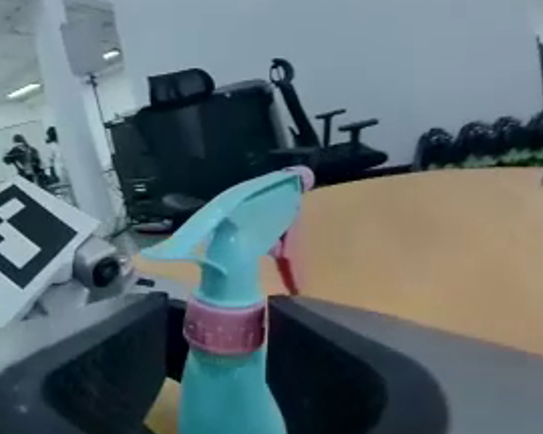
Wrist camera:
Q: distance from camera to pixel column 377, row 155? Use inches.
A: Measured from the camera, pixel column 377, row 155 is 72.8 in away.
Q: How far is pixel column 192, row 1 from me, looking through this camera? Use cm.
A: Pixel column 192, row 1 has a depth from the camera of 218.0 cm.
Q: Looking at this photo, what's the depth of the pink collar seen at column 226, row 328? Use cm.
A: The pink collar seen at column 226, row 328 is at a depth of 11.4 cm.
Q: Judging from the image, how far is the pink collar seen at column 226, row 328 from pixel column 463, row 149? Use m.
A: Taking depth into account, the pink collar seen at column 226, row 328 and pixel column 463, row 149 are 2.638 m apart.
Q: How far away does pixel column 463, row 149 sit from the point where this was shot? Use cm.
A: In this image, the depth of pixel column 463, row 149 is roughly 220.7 cm.
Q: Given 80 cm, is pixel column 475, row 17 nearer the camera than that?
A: nope
